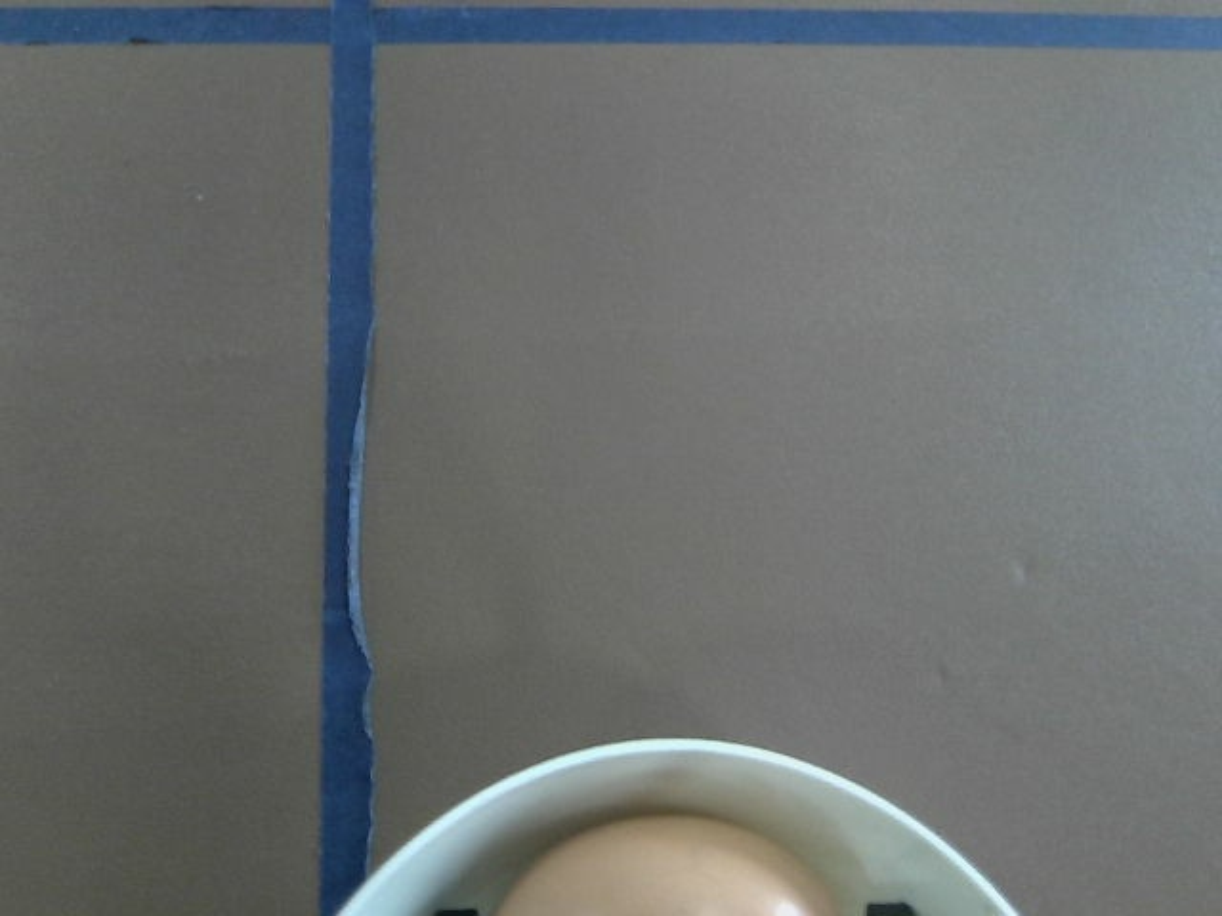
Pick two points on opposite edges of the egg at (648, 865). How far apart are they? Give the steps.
True span ≈ 4.7 cm
Edges: (533, 865), (802, 865)
Apparent span = 802 - 533 = 269 px
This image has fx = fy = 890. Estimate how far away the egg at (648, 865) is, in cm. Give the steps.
Distance from the camera = focal length * true span / apparent span = 890 * 4.7 / 269 = 15.6 cm
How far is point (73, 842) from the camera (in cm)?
16.6
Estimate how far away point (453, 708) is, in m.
0.177
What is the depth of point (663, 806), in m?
0.158
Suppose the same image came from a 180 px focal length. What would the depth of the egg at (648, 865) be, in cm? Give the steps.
Distance from the camera = focal length * true span / apparent span = 180 * 4.7 / 269 = 3.1 cm
